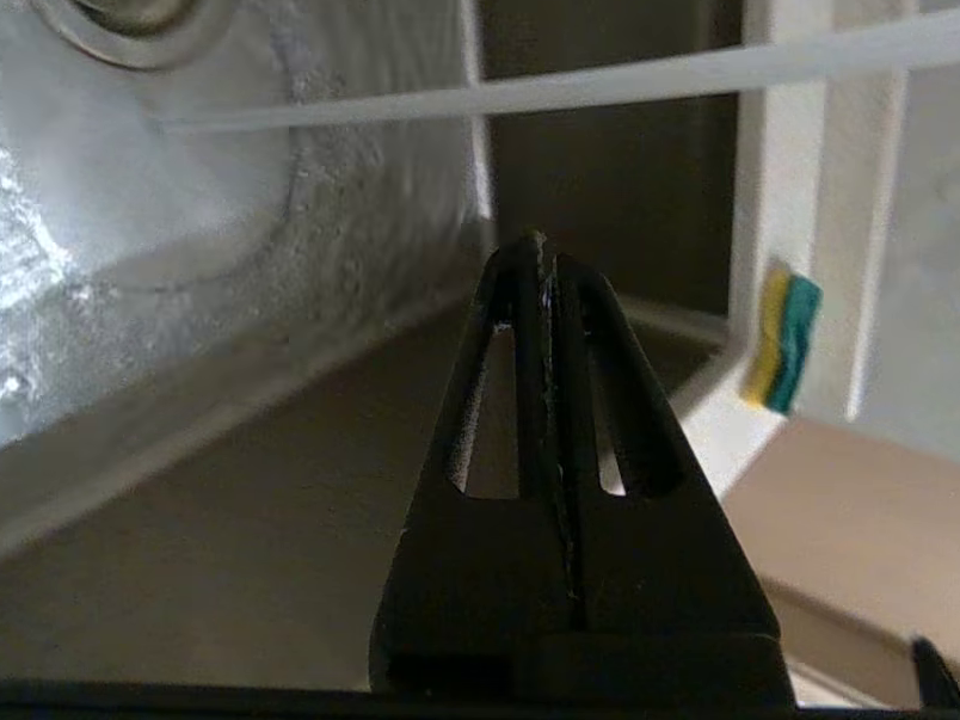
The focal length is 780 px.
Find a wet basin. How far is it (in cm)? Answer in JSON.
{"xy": [56, 172], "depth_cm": 41.4}
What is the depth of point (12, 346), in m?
0.414
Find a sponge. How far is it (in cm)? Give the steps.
Pixel: (782, 342)
Opposite edges: (765, 407), (797, 272)
Size in pixels = sqrt((797 - 765)^2 + (407 - 272)^2) = 139 px
Actual size ≈ 9.5 cm
Depth = focal length * actual size / size in pixels = 780 * 9.5 / 139 = 53.3 cm
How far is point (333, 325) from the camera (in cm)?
56.8
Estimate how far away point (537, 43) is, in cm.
55.5
